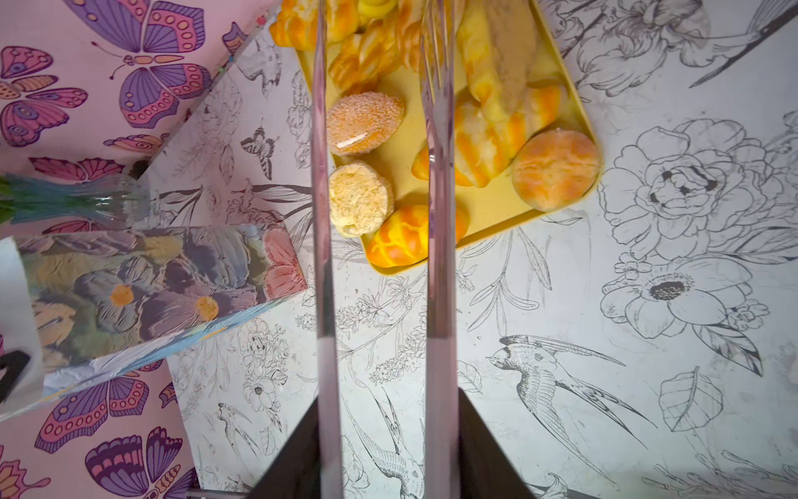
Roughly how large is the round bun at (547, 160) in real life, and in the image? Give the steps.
True size ≈ 6.3 cm
Edge pixels: (528, 141), (582, 195)
Apparent size = √((582 − 528)² + (195 − 141)²) = 76 px
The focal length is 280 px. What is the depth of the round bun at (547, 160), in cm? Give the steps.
Depth = focal length × true size ÷ apparent size = 280 × 6.3 ÷ 76 = 23.2 cm
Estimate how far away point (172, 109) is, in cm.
57.7
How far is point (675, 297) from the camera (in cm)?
24.1
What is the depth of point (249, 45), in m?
0.462
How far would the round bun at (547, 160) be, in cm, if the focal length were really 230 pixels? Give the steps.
Depth = focal length × true size ÷ apparent size = 230 × 6.3 ÷ 76 = 19.1 cm
